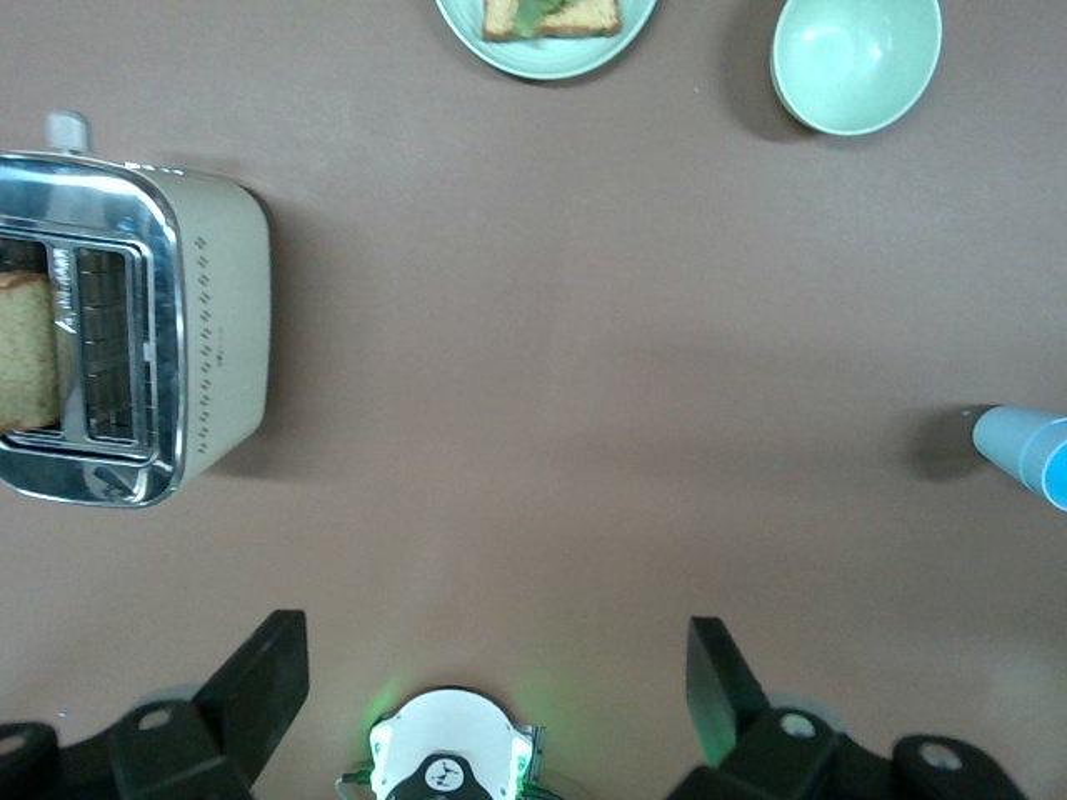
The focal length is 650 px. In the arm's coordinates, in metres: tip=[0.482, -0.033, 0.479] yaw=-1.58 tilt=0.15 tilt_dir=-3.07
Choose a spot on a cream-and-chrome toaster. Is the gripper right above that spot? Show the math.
Cream-and-chrome toaster: pixel (219, 319)
Going straight down, the gripper lands at: (521, 354)
Error right in the image ≈ -0.232 m
Error up in the image ≈ 0.052 m
Image right, in the arm's axes = (cos(yaw), sin(yaw)) = (cos(-1.58), sin(-1.58)) = (-0.009, -1.000)
Image up, in the arm's axes = (-sin(yaw), cos(yaw)) = (1.000, -0.009)
Move = error right × image right + error up × image up = -0.232 × (-0.009, -1.000) + 0.052 × (1.000, -0.009) = (0.054, 0.232) m
Goal = tip + move = (0.482, -0.033) + (0.054, 0.232) = (0.536, 0.199) m
Distance to move = √(0.054² + 0.232²) = 0.238 m
Lined up (within 0.02 m)? 0.238 ≥ 0.02, so no
